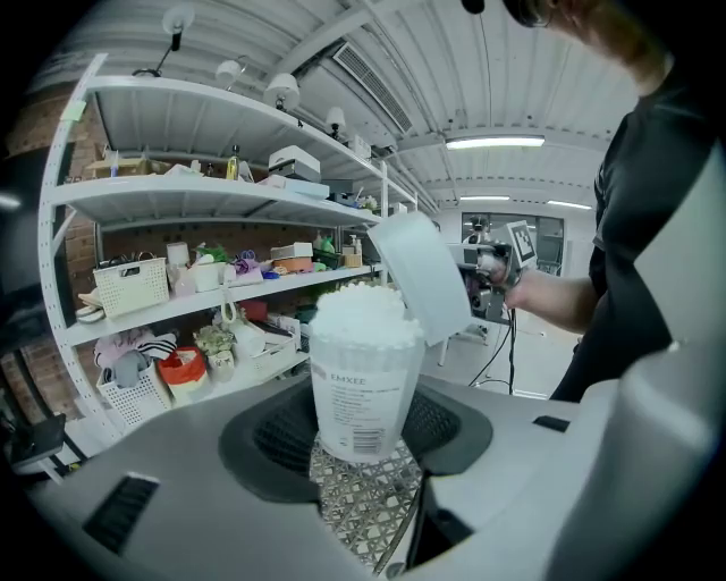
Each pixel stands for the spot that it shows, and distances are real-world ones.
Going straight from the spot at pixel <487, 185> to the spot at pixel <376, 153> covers 2.67 m.
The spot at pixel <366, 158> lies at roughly 1.22 m from the camera.
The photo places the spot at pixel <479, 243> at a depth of 0.23 m.
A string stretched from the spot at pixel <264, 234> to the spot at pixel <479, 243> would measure 1.37 m.
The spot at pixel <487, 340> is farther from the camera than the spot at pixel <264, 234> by 0.67 m.
